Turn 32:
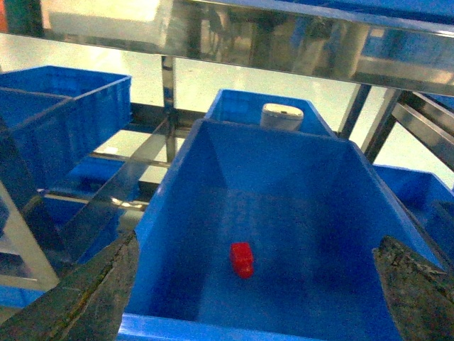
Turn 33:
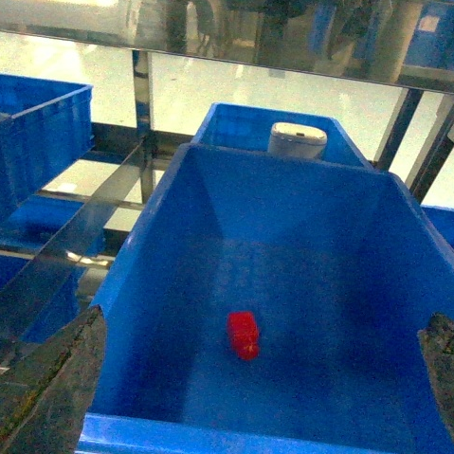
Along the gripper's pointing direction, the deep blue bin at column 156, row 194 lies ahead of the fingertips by 353 millimetres.
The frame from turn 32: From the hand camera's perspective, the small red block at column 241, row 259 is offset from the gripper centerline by 292 millimetres down.
